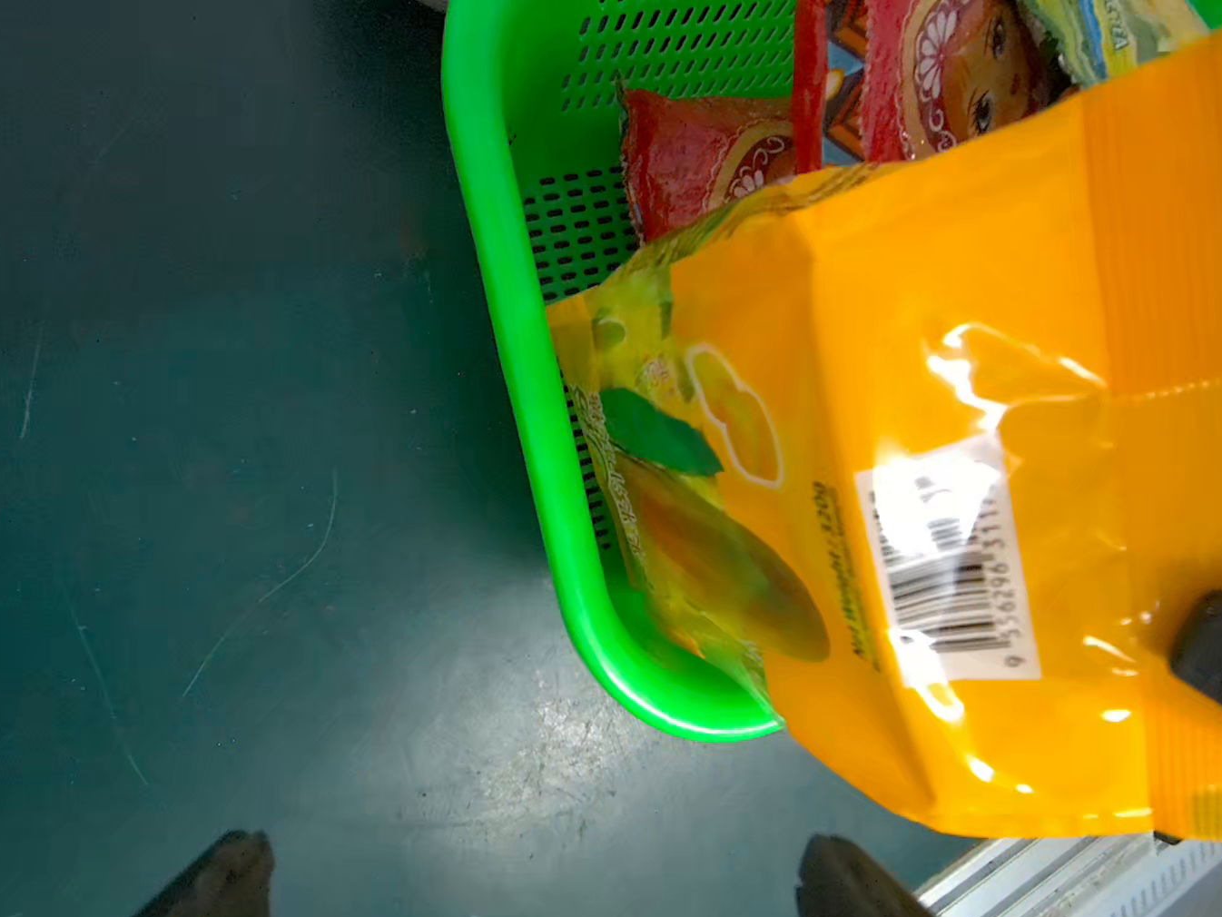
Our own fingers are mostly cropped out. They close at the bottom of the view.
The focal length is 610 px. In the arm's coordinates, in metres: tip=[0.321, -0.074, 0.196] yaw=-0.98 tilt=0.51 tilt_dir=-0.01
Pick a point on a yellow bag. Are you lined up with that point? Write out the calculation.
Yellow bag: pixel (950, 398)
Where the gripper would land: (411, 628)
Error right in the image ~ 0.068 m
Error up in the image ~ 0.070 m
Image right, in the arm's axes = (cos(yaw), sin(yaw)) = (cos(-0.98), sin(-0.98)) = (0.557, -0.830)
Image up, in the arm's axes = (-sin(yaw), cos(yaw)) = (0.830, 0.557)
Move = error right * image right + error up * image up = 0.068 * (0.557, -0.830) + 0.070 * (0.830, 0.557) = (0.096, -0.017) m
New position = tip + move = (0.321, -0.074) + (0.096, -0.017) = (0.417, -0.091) m
Distance to move = sqrt(0.096**2 + (-0.017)**2) = 0.097 m
Lined up (within 0.02 m)? 0.097 >= 0.02, so no
